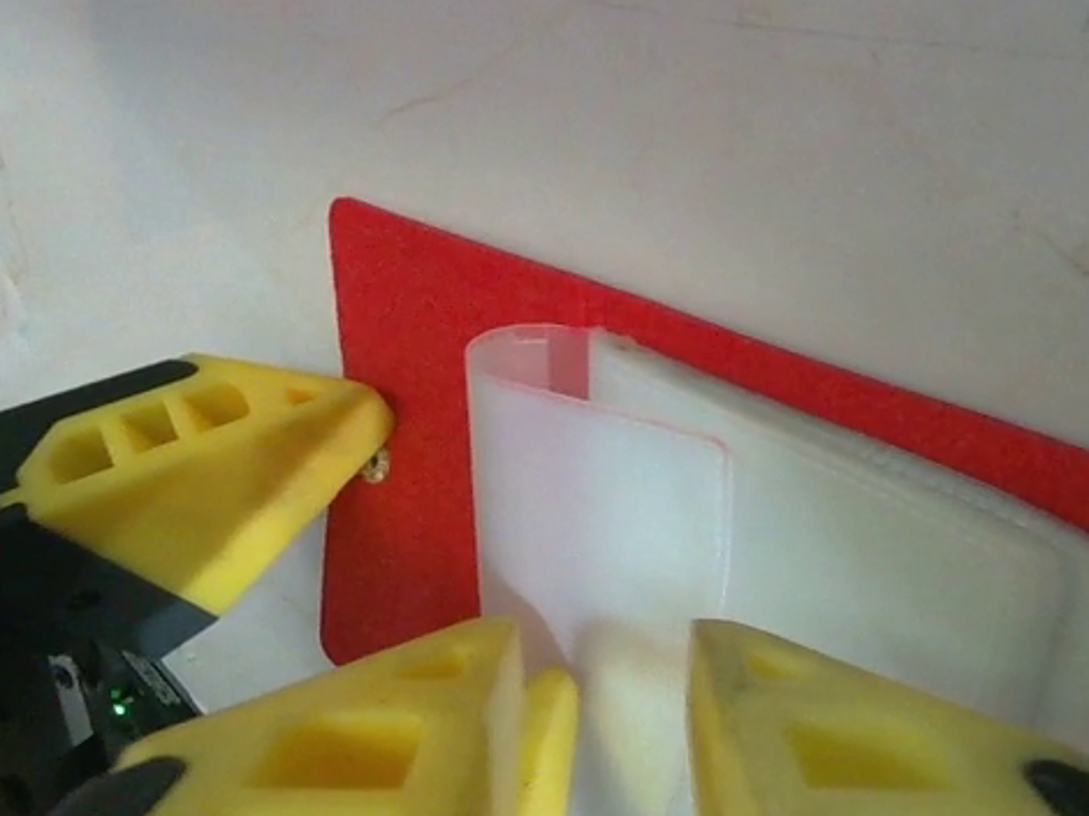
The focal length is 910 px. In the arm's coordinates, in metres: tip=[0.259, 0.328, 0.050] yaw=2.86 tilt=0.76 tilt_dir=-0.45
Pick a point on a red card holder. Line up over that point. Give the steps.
Red card holder: pixel (402, 453)
Going straight down, the gripper lands at: (785, 534)
Offset right in the picture ≈ -0.091 m
Offset up in the picture ≈ -0.022 m, after correcting for the viewing angle (in raw pixels, the point is above the landing spot)
Picture right, in the arm's axes = (cos(yaw), sin(yaw)) = (cos(2.86), sin(2.86)) = (-0.961, 0.278)
Picture up, in the arm's axes = (-sin(yaw), cos(yaw)) = (-0.278, -0.961)
Move = offset right × picture right + offset up × picture up = -0.091 × (-0.961, 0.278) + (-0.022) × (-0.278, -0.961) = (0.094, -0.004) m
Goal = tip + move = (0.259, 0.328) + (0.094, -0.004) = (0.353, 0.324) m
Distance to move = √(0.094² + (-0.004)²) = 0.094 m
Lined up to begin with (within 0.02 m)? 0.094 ≥ 0.02, so no
